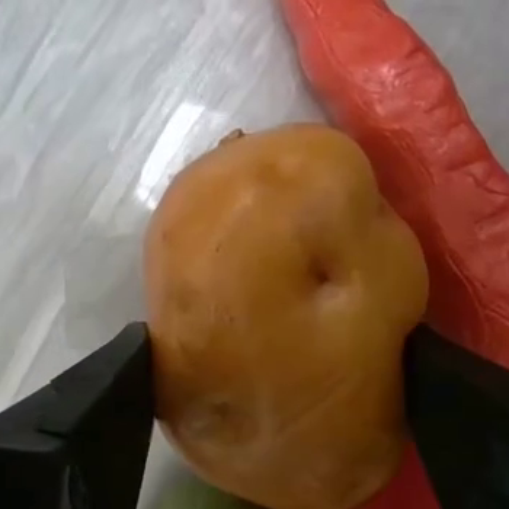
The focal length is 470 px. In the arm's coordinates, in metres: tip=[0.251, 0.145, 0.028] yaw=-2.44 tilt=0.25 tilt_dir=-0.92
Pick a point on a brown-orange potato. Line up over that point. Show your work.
Brown-orange potato: at (272, 304)
Where the gripper would land: (278, 348)
Offset right in the picture ≈ -0.003 m
Offset up in the picture ≈ 0.015 m
Picture right, in the arm's axes = (cos(yaw), sin(yaw)) = (cos(-2.44), sin(-2.44)) = (-0.764, -0.645)
Picture up, in the arm's axes = (-sin(yaw), cos(yaw)) = (0.645, -0.764)
Move = offset right · picture right + offset up · picture up = -0.003 · (-0.764, -0.645) + 0.015 · (0.645, -0.764) = (0.012, -0.010) m
New position = tip + move = (0.251, 0.145) + (0.012, -0.010) = (0.263, 0.135) m
Length of the move = √(0.012² + (-0.010)²) = 0.016 m
Lined up before the move (within 0.02 m)? 0.016 < 0.02, so yes
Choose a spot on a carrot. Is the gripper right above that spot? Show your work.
Carrot: at (463, 218)
Where the gripper would land: (278, 348)
Offset right in the picture ≈ 0.045 m
Offset up in the picture ≈ 0.030 m
Picture right, in the arm's axes = (cos(yaw), sin(yaw)) = (cos(-2.44), sin(-2.44)) = (-0.764, -0.645)
Picture up, in the arm's axes = (-sin(yaw), cos(yaw)) = (0.645, -0.764)
Move = offset right · picture right + offset up · picture up = 0.045 · (-0.764, -0.645) + 0.030 · (0.645, -0.764) = (-0.015, -0.052) m
New position = tip + move = (0.251, 0.145) + (-0.015, -0.052) = (0.236, 0.093) m
Length of the move = √((-0.015)² + (-0.052)²) = 0.054 m
Lined up (within 0.02 m)? 0.054 ≥ 0.02, so no
